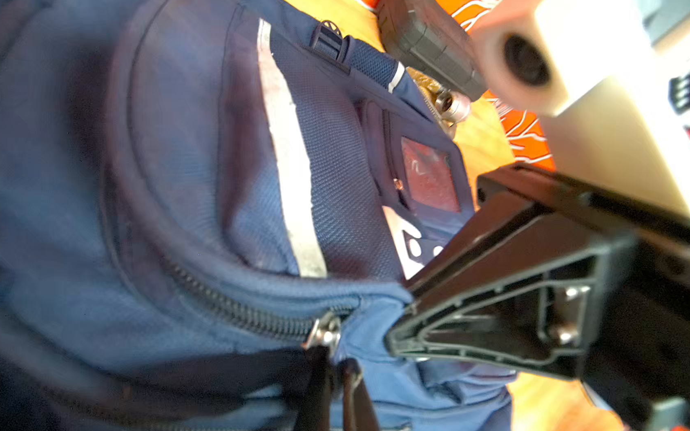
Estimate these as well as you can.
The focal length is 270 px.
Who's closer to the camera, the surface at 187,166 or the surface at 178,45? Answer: the surface at 187,166
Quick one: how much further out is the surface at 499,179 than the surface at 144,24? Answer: 0.037 m
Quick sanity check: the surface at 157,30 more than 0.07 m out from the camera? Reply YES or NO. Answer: YES
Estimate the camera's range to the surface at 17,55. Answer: 0.088 m
